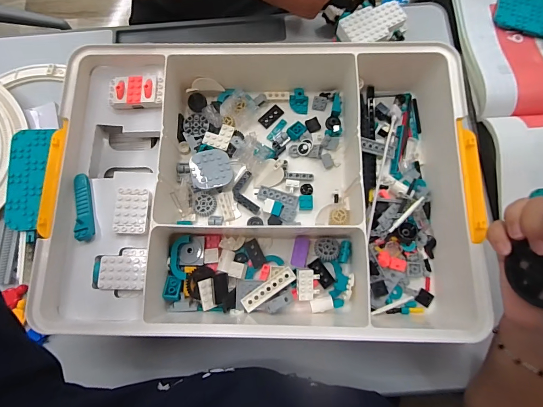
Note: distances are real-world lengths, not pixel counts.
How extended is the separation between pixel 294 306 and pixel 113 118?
0.964 ft

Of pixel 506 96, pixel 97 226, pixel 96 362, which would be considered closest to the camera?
pixel 97 226

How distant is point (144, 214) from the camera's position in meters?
0.33

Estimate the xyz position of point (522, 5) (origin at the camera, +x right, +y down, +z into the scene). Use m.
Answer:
(0.336, -0.265, 0.441)

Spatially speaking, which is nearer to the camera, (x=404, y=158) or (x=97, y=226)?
(x=97, y=226)

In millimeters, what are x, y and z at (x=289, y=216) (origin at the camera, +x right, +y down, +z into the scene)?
(21, 16, 381)

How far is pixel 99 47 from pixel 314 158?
0.903 ft

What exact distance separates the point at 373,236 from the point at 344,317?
0.308 ft

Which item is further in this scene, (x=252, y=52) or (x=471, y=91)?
(x=471, y=91)

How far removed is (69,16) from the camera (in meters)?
1.25

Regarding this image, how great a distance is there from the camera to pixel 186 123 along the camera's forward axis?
0.40m

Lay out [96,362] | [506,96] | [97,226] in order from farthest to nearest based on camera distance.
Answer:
[506,96], [96,362], [97,226]

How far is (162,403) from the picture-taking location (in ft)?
0.76

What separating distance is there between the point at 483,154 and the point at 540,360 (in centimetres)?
23.7

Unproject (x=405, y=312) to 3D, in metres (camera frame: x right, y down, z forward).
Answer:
(0.146, 0.119, 0.357)

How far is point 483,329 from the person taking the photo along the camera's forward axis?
0.950ft

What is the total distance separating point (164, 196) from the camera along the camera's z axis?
346 mm

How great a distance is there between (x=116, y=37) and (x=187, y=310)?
15.41 inches

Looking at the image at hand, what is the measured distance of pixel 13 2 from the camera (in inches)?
50.07

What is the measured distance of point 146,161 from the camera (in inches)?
14.74

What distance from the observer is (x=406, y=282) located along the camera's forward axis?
0.36 meters

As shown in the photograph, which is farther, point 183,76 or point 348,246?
point 183,76

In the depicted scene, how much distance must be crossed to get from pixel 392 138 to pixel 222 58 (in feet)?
0.76
